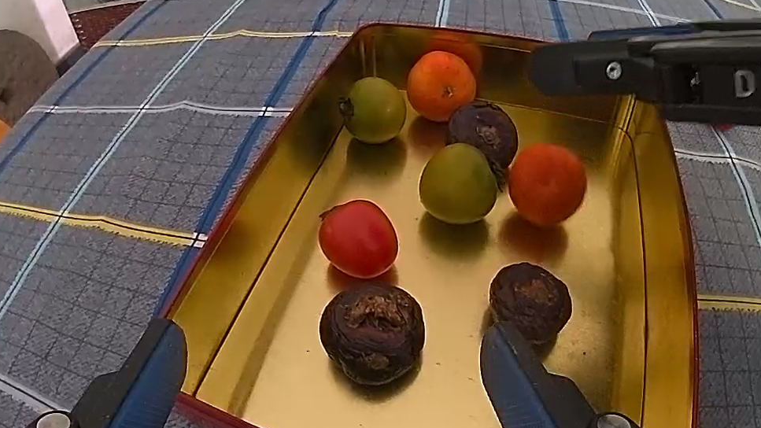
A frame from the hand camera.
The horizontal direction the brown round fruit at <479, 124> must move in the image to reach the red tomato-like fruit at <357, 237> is left.
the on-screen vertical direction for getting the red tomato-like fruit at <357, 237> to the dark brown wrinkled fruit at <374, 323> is down
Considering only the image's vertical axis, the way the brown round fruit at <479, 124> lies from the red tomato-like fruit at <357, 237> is up.
